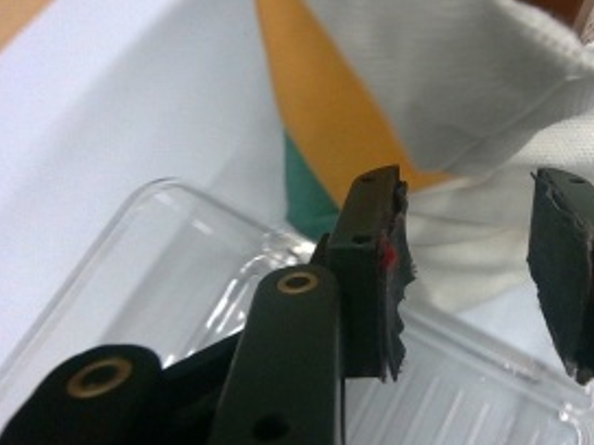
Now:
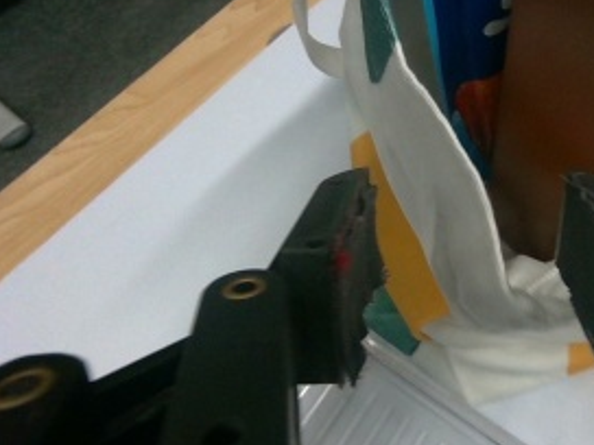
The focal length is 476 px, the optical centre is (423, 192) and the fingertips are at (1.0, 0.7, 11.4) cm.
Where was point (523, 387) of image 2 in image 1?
[502, 286]
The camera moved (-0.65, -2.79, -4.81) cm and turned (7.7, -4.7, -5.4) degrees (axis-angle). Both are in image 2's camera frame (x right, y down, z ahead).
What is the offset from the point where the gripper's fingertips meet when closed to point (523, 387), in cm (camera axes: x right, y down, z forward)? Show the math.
In image 1: (502, 286)
Lens distortion: small
Corrected for the turn = (502, 286) rotated by (-7.7, 4.7, 5.4) degrees = (534, 366)
Parallax in y = 366 - 387 = -21 px
Pixels from centre = 366 - 192 = 174 px
Depth = (focal length × move down - pixels from centre × move ahead) / parallax = (476 × (-2.79) - 174 × (-4.81)) / (-21) = (-1328.04 - (-836.94)) / (-21) = -491.1 / (-21) = 23.4 cm
Right of the camera = (x - centre x) × depth / focal length = (523 - 423) × 23.4 / 476 = 4.9 cm
Down from the camera = (y - centre y) × depth / focal length = (387 - 192) × 23.4 / 476 = 9.6 cm
Offset = (right, down, depth) - fingertips = (4.9, 9.6, 23.4) - (1.0, 0.7, 11.4) = (3.9, 8.9, 12.0) cm
Is that point where the fingertips would close? no
